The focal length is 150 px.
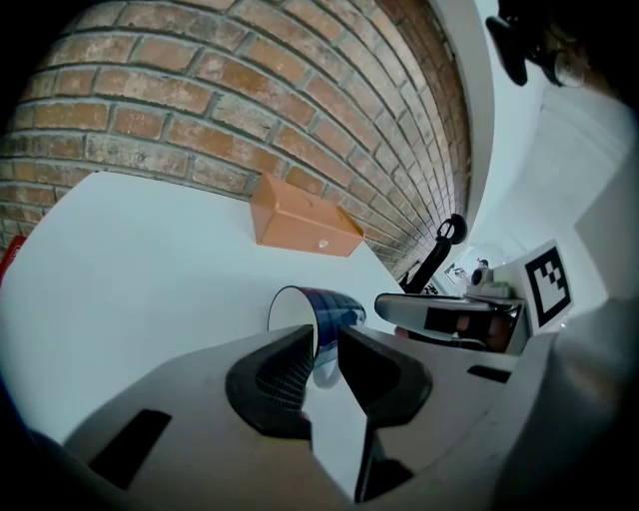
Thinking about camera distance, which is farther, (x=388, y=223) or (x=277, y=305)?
(x=388, y=223)

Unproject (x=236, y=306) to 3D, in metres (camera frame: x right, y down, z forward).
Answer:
(-0.094, 0.058, 0.147)

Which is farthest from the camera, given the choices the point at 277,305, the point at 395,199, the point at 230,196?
the point at 395,199

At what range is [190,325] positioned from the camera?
10.4 cm

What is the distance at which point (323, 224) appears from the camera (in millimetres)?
271

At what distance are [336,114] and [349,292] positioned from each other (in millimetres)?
367

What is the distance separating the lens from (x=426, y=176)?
0.505m

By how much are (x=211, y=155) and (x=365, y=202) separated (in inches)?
17.16

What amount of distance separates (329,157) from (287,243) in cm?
22.6

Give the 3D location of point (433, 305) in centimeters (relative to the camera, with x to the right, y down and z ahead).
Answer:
(9.1, 4.2, 10.3)

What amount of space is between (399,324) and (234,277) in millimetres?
190

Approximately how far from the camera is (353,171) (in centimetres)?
36.6

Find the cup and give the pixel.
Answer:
(335, 304)

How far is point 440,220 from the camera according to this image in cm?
92.0

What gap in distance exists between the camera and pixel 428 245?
1.218 metres

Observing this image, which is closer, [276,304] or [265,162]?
[276,304]

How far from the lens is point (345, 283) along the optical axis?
0.302 meters

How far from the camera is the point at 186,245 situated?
0.504ft
